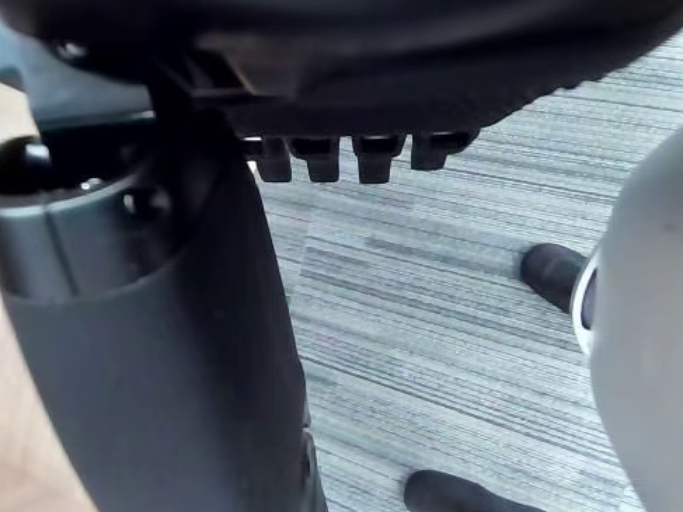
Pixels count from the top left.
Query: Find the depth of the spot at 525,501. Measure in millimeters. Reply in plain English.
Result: Looks like 551 millimetres.
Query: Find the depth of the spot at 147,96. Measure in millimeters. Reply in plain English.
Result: Looks like 49 millimetres.
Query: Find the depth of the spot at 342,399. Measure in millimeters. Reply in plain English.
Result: Looks like 616 millimetres.
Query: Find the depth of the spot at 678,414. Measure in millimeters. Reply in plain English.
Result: Looks like 140 millimetres.
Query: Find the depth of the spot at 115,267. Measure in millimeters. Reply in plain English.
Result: Looks like 49 millimetres.
